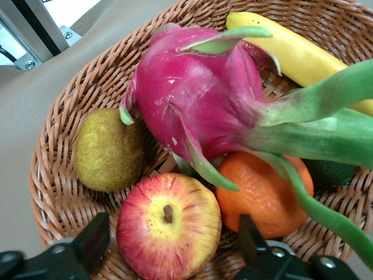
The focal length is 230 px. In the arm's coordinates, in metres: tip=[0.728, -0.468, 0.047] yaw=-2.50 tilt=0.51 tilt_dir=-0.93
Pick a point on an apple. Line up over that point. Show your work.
Apple: pixel (168, 224)
Spot straight below the gripper: (174, 227)
Error right in the picture: about -0.002 m
Error up in the picture: about 0.001 m
Picture right, in the arm's axes = (cos(yaw), sin(yaw)) = (cos(-2.50), sin(-2.50)) = (-0.801, -0.598)
Picture up, in the arm's axes = (-sin(yaw), cos(yaw)) = (0.598, -0.801)
Move = error right * picture right + error up * picture up = -0.002 * (-0.801, -0.598) + 0.001 * (0.598, -0.801) = (0.002, 0.000) m
Goal = tip + move = (0.728, -0.468) + (0.002, 0.000) = (0.730, -0.468) m
Distance to move = sqrt(0.002^2 + 0.000^2) = 0.002 m
Lined up before the move (within 0.02 m)? 0.002 < 0.02, so yes
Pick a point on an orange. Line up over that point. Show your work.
Orange: pixel (262, 192)
Spot straight below the gripper: (174, 227)
Error right in the picture: about 0.059 m
Error up in the picture: about 0.019 m
Picture right, in the arm's axes = (cos(yaw), sin(yaw)) = (cos(-2.50), sin(-2.50)) = (-0.801, -0.598)
Picture up, in the arm's axes = (-sin(yaw), cos(yaw)) = (0.598, -0.801)
Move = error right * picture right + error up * picture up = 0.059 * (-0.801, -0.598) + 0.019 * (0.598, -0.801) = (-0.036, -0.051) m
Goal = tip + move = (0.728, -0.468) + (-0.036, -0.051) = (0.692, -0.519) m
Distance to move = sqrt((-0.036)^2 + (-0.051)^2) = 0.062 m
Lined up before the move (within 0.02 m)? 0.062 >= 0.02, so no
